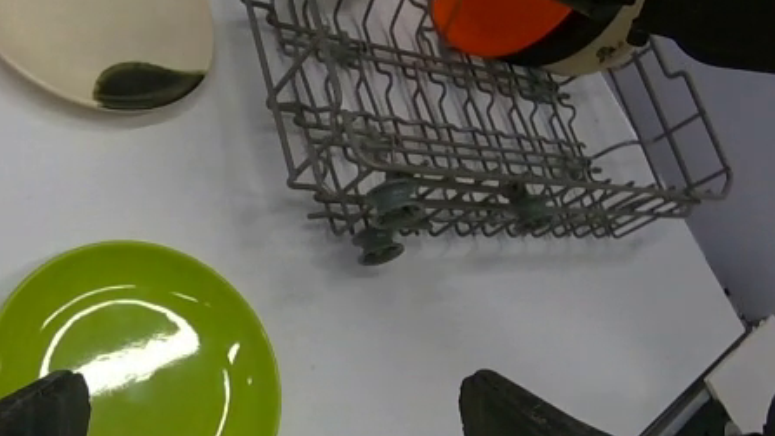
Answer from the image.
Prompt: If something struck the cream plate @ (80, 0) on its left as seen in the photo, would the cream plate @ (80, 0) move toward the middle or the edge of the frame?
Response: the middle

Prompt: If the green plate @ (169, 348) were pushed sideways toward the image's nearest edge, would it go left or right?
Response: left

